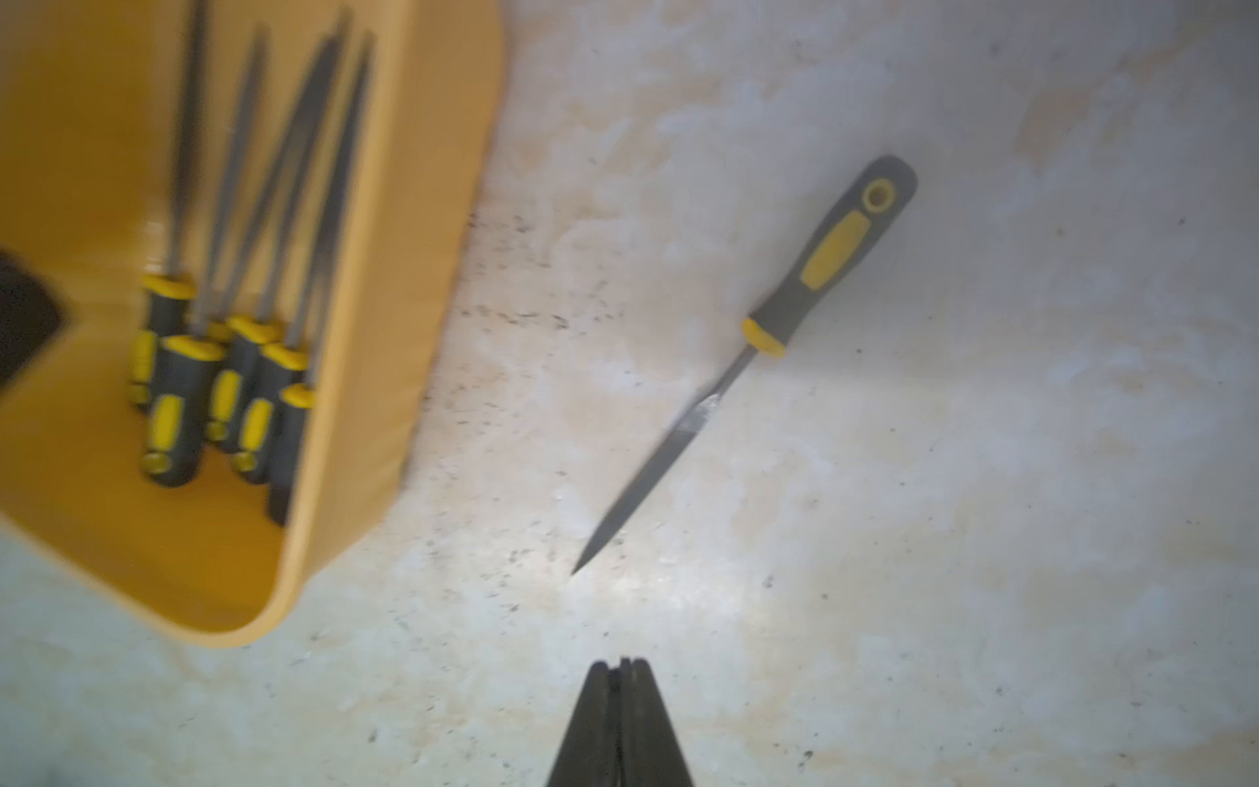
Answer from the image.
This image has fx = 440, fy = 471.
Would a ruler show the black-and-yellow handle seen at x=867, y=208 as wider than 3.5 cm?
No

